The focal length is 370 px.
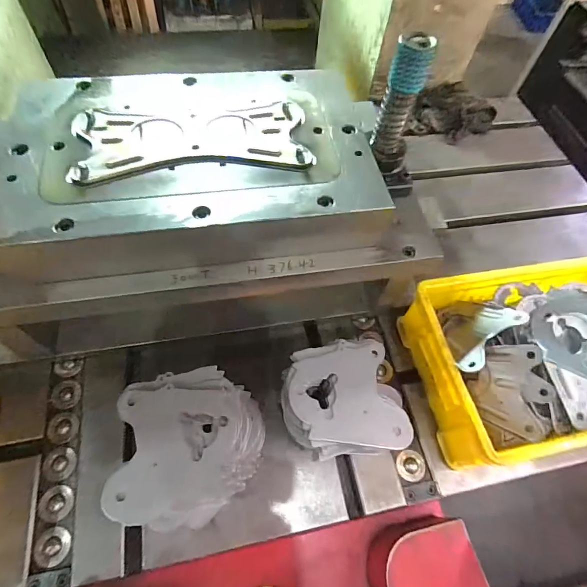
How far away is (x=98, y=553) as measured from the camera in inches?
18.89

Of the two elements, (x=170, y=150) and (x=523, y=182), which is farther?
(x=523, y=182)

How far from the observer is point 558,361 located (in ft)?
1.371

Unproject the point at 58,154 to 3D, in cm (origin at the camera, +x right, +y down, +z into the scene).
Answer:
(-29.7, -17.6, 46.8)

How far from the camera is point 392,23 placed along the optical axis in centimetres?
84.6

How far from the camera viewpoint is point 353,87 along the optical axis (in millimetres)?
1118

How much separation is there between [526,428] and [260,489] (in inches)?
14.83

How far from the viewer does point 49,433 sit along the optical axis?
0.551 meters

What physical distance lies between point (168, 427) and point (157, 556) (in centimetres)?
18.2

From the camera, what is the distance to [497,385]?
52.7cm

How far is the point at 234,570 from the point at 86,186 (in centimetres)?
52.9

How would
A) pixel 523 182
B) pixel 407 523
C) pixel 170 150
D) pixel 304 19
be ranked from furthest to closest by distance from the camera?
pixel 304 19, pixel 523 182, pixel 407 523, pixel 170 150

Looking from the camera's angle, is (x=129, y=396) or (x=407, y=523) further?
(x=407, y=523)

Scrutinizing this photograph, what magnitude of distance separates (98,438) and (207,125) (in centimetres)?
47.4

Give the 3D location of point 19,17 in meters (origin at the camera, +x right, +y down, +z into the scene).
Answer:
(-0.779, -0.783, 1.054)

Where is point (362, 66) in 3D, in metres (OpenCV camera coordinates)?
(0.189, -0.625, 1.023)

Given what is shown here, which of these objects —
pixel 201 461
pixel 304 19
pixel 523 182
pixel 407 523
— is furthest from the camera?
pixel 304 19

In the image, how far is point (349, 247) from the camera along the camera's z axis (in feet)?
1.751

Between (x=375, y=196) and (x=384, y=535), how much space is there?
0.478 metres

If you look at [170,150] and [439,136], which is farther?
[439,136]

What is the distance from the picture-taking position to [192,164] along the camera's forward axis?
0.473m

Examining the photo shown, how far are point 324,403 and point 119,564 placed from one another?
1.106ft

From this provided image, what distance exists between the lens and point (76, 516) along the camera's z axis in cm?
50.4
